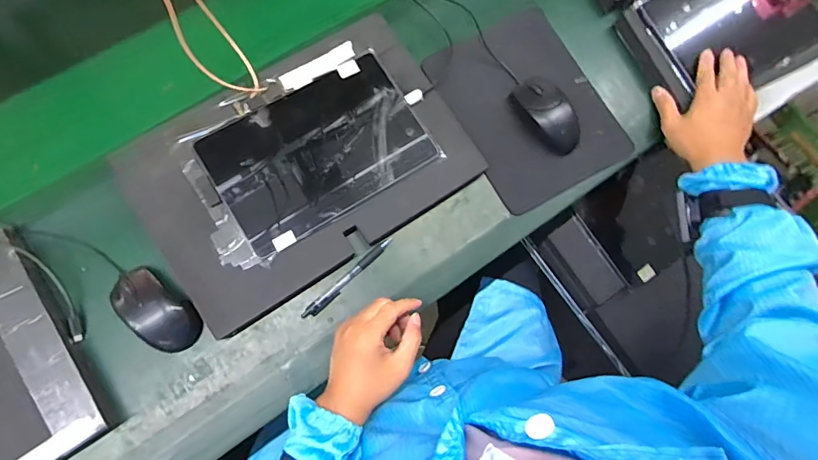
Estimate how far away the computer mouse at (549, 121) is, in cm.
59.4
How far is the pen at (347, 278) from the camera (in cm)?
54.0
